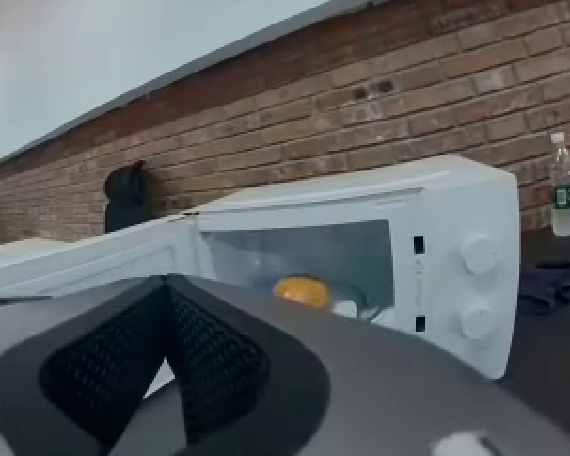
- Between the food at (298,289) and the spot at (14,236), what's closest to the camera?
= food at (298,289)
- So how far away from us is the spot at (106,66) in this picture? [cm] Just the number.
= 86.9
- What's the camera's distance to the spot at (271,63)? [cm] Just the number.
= 81.9
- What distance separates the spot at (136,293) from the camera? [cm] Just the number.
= 9.9
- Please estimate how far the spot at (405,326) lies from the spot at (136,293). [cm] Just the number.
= 38.3
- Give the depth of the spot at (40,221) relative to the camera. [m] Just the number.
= 1.586
